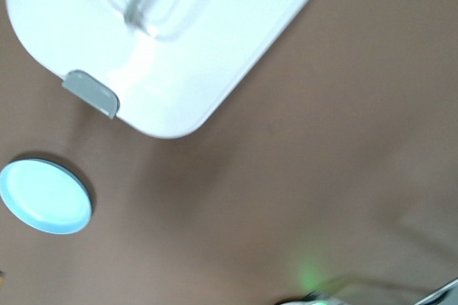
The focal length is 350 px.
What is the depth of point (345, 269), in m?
0.73
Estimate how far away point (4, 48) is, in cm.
53.4
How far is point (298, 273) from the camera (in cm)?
75.7
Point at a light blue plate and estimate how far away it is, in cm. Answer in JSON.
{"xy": [47, 198], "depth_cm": 70.9}
